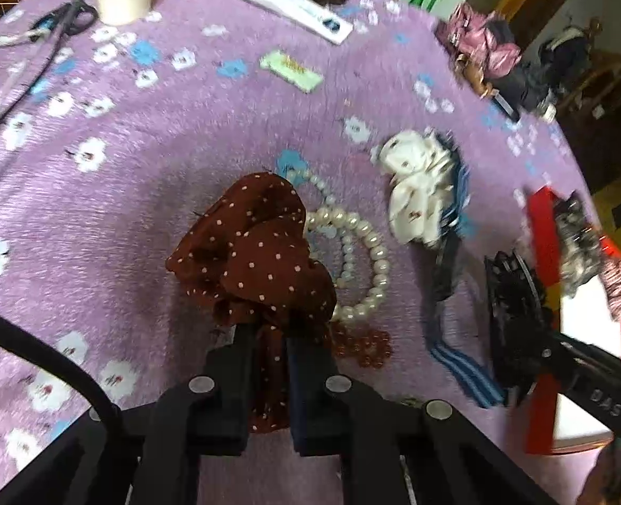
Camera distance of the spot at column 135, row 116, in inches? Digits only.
7.0
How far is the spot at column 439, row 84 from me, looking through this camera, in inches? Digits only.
12.8
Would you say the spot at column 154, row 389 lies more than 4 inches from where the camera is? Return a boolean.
true
